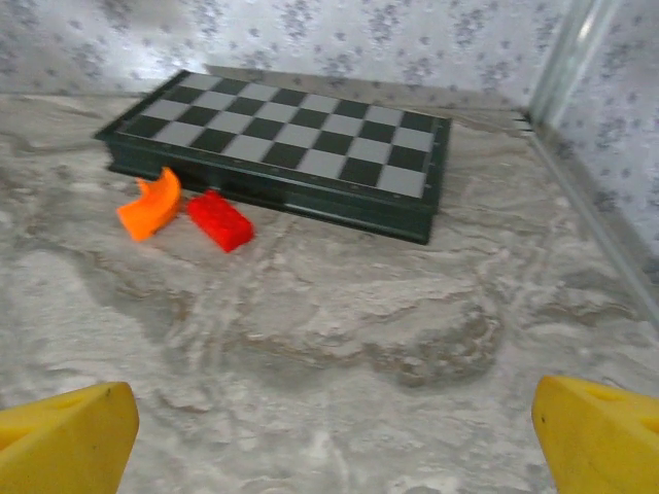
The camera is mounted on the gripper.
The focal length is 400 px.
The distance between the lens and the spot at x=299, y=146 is 418 mm.
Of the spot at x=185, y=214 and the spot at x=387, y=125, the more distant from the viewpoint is the spot at x=387, y=125.
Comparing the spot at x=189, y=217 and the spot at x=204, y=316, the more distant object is the spot at x=189, y=217.
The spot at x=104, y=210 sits 395 mm from the camera.
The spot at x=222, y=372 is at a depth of 287 mm.
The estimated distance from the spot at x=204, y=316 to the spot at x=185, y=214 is 125 mm.
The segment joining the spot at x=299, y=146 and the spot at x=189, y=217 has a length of 132 mm.
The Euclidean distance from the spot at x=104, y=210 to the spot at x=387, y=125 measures 313 mm.
